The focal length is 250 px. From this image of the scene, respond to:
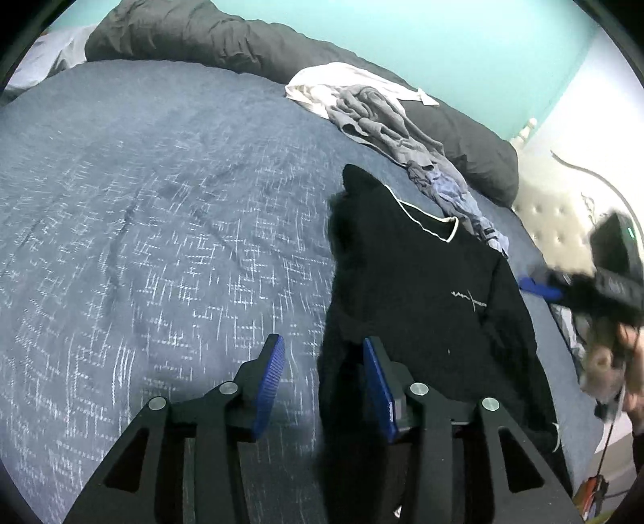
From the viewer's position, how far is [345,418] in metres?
0.123

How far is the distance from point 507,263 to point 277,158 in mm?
453

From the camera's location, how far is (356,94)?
50.3 centimetres

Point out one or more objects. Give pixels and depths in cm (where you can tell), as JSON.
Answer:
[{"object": "black sweater", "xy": [423, 306], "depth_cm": 21.0}, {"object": "long dark pillow", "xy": [226, 40]}, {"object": "blue bedspread", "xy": [161, 242], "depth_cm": 13.9}]

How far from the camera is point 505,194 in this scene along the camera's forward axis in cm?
86.0

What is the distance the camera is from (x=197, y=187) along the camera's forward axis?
0.186 meters

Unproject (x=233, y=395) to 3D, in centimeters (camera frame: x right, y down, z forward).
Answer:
(-2.9, 4.0, 7.1)

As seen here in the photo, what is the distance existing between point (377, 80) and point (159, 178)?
716mm

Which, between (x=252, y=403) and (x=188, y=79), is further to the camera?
(x=188, y=79)

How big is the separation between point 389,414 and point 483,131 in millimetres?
1155

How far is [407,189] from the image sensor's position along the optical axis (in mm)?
433

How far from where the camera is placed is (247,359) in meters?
0.126

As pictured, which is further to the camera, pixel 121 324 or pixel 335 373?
pixel 335 373

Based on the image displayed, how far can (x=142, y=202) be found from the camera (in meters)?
0.148

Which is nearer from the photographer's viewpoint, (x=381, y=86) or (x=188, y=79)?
(x=188, y=79)

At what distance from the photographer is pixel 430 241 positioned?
1.003ft

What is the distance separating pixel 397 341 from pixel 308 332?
0.067 meters

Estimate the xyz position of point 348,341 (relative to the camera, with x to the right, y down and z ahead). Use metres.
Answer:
(0.016, 0.042, 0.149)
